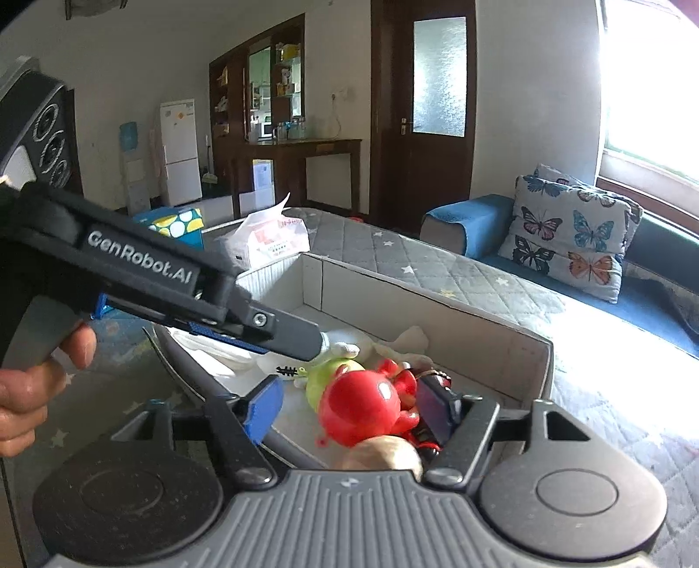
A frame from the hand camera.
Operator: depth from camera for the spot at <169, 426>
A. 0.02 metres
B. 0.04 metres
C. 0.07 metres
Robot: C
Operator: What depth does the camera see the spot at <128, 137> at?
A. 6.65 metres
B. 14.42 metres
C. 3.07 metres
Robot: C
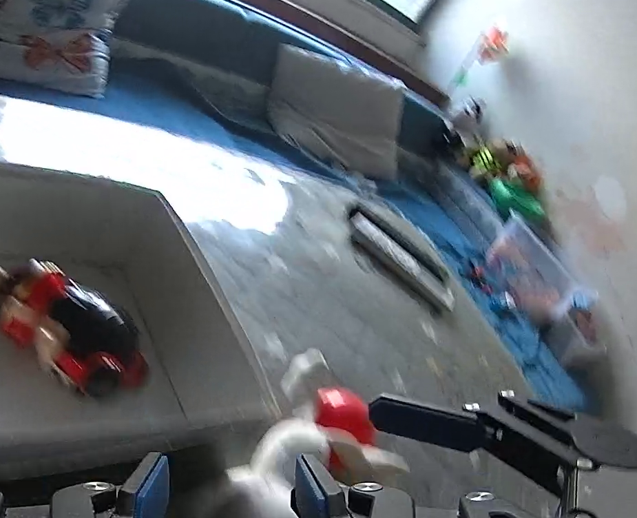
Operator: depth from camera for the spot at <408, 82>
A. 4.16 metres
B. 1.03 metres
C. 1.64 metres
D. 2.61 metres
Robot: D
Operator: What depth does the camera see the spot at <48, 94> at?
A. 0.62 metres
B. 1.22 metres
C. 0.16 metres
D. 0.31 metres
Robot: B
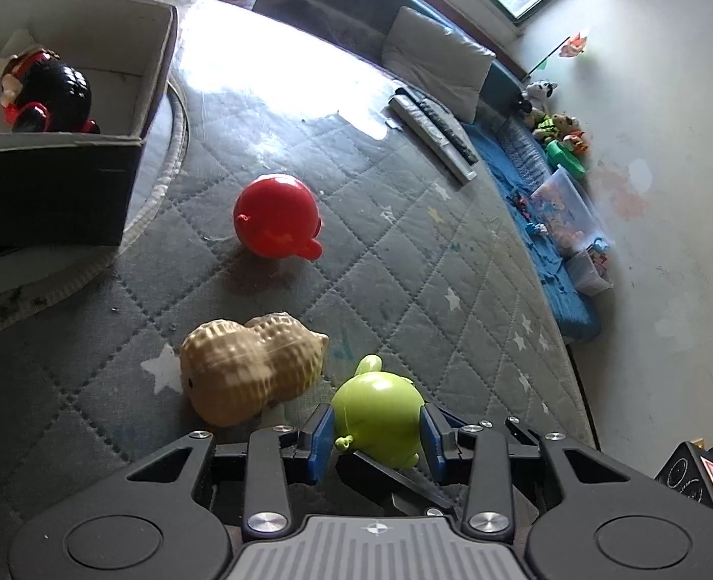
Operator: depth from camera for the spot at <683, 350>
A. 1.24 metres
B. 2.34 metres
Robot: A
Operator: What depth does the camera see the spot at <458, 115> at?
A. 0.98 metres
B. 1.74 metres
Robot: B
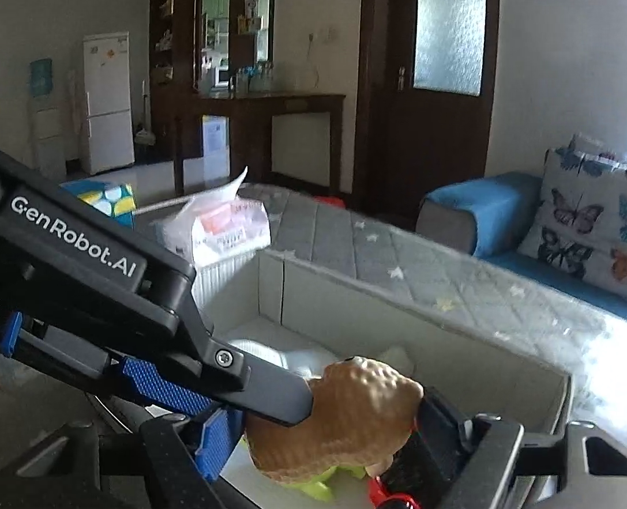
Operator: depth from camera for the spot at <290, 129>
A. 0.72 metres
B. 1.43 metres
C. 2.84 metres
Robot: C
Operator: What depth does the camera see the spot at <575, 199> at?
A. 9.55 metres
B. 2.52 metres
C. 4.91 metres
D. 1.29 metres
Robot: D
